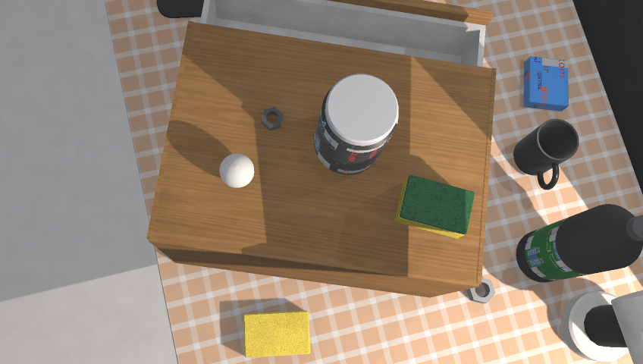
camera depth of the sponge seen at (x=434, y=206) - 81 centimeters
depth of the nut seen at (x=487, y=295) - 107 centimeters
the jar seen at (x=355, y=123) observed depth - 72 centimeters
the surface at (x=271, y=361) depth - 104 centimeters
the bottle seen at (x=581, y=244)/the surface at (x=610, y=86) closer to camera - the bottle seen at (x=581, y=244)
the surface at (x=372, y=32) observed depth - 100 centimeters
farthest of the surface at (x=580, y=302) and the surface at (x=370, y=242) - the surface at (x=580, y=302)
